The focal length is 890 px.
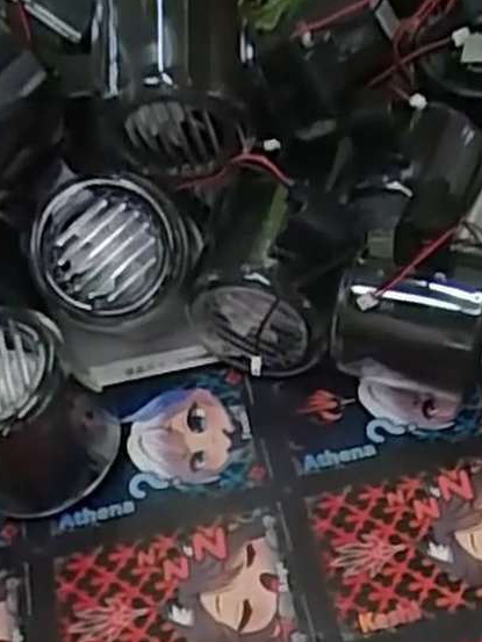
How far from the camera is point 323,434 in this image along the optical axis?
33.8 cm

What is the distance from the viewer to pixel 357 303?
33.0 cm

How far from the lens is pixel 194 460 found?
1.108ft

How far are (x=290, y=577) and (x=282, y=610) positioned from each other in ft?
0.041

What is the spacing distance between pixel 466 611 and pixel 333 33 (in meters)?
0.229

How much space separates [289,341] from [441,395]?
0.061 meters

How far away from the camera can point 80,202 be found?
344mm

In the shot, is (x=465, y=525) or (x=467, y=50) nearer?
(x=465, y=525)

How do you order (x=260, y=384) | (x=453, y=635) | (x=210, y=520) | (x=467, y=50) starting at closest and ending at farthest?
(x=453, y=635)
(x=210, y=520)
(x=260, y=384)
(x=467, y=50)

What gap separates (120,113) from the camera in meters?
0.334

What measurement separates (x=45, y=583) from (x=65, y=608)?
0.013 metres

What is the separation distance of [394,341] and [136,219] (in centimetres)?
10.4

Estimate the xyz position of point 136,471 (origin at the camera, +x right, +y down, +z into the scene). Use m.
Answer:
(-0.039, 0.057, 0.337)

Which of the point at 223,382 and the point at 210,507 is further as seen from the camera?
the point at 223,382

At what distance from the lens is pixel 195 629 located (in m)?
0.293

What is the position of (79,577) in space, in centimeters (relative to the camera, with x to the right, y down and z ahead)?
(-5.7, 9.0, 31.1)

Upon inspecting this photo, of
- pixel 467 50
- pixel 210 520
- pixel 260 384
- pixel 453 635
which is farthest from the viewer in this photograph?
pixel 467 50

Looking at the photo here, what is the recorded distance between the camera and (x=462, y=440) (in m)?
0.333

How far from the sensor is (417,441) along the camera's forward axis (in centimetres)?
33.4

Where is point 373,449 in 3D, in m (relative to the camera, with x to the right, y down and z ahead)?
(0.050, 0.049, 0.334)

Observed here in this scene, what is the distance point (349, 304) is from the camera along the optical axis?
332 mm

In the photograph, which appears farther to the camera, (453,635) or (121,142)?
(121,142)
